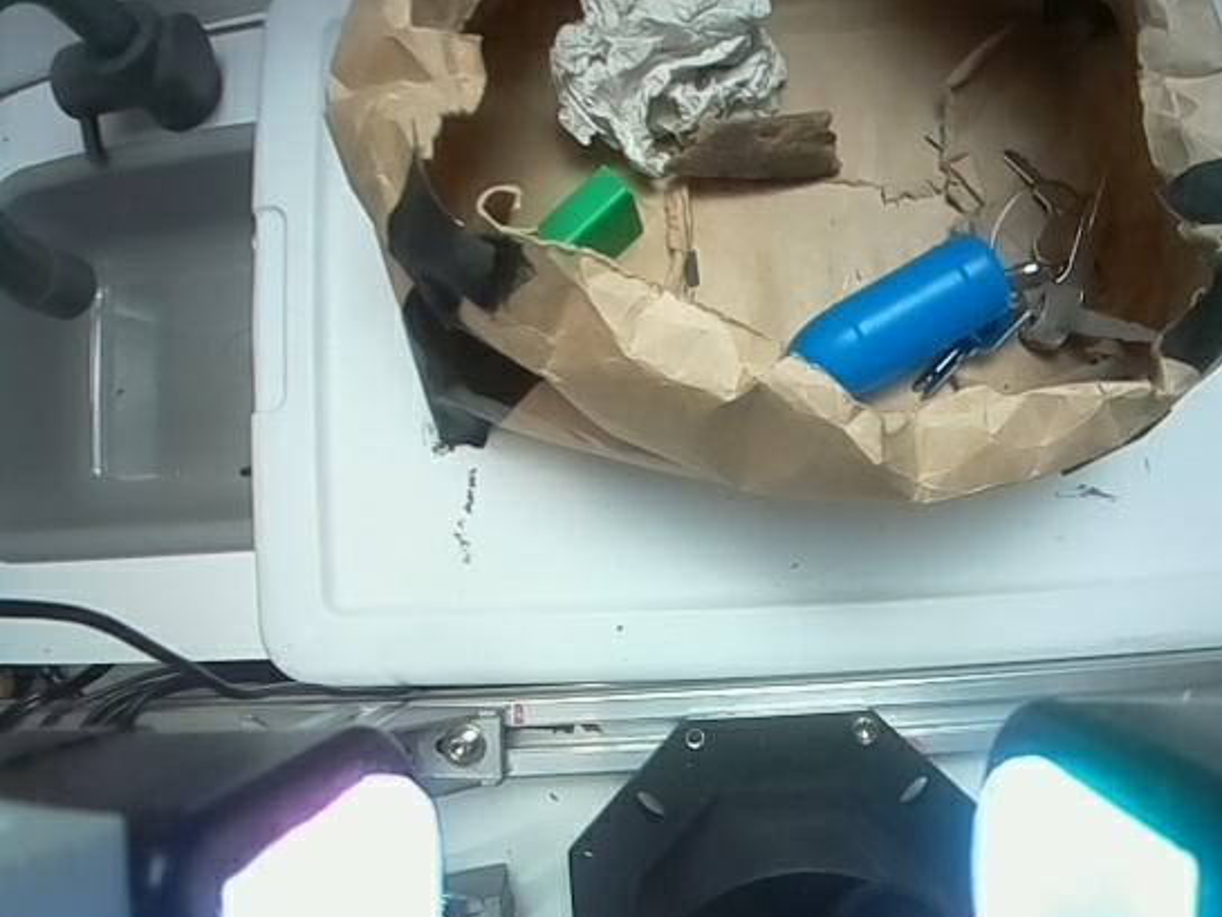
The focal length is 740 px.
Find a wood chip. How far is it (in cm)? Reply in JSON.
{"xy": [758, 151], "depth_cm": 27.9}
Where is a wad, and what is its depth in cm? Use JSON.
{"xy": [667, 54], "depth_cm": 26.4}
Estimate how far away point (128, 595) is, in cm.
30.5
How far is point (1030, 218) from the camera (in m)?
0.282
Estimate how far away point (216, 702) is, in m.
0.300
